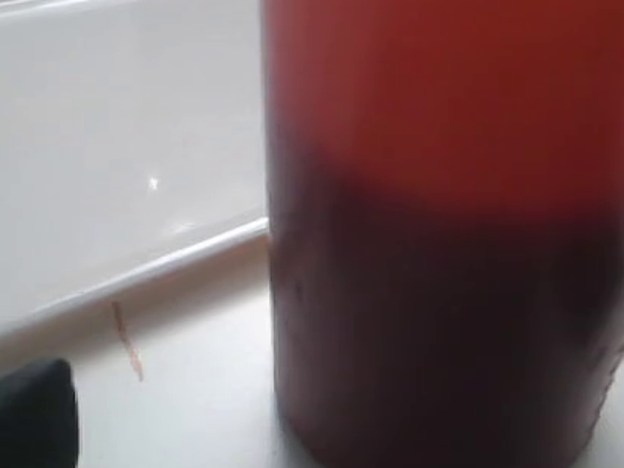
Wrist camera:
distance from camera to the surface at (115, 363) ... 0.172m
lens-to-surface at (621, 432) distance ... 0.156m
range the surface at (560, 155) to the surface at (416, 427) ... 0.058m
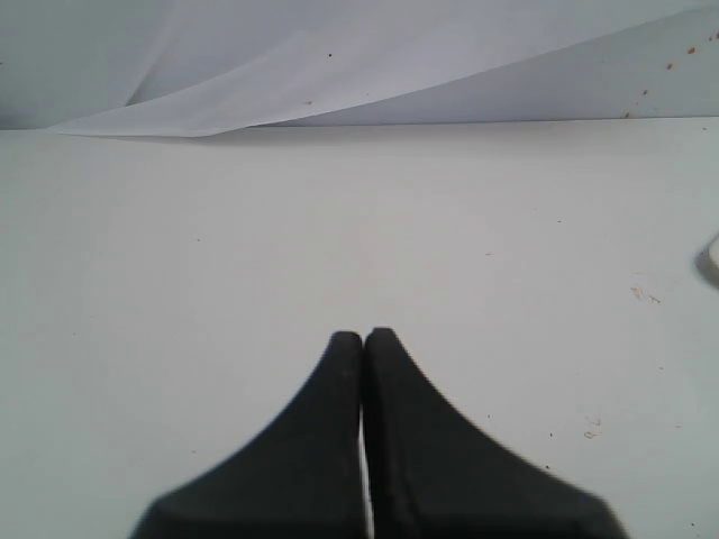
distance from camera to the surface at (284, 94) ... 0.624m
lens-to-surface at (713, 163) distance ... 0.549m
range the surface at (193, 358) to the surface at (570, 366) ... 0.241m
